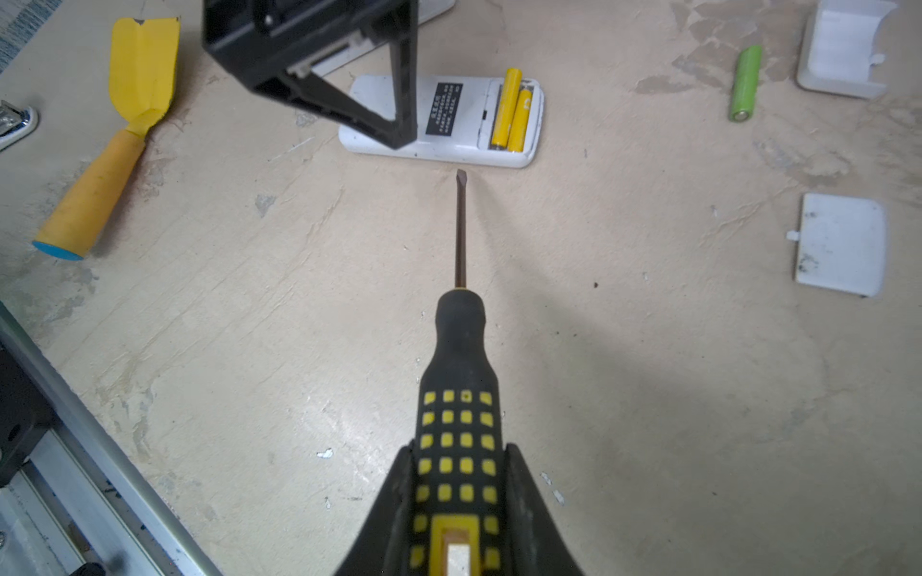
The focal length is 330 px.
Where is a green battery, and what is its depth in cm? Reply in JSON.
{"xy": [750, 58], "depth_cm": 19.2}
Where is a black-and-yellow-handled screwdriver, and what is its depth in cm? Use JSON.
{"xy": [459, 517], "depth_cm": 6.6}
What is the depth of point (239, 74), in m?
0.104
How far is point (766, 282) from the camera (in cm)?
17.1
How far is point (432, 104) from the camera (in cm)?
21.1
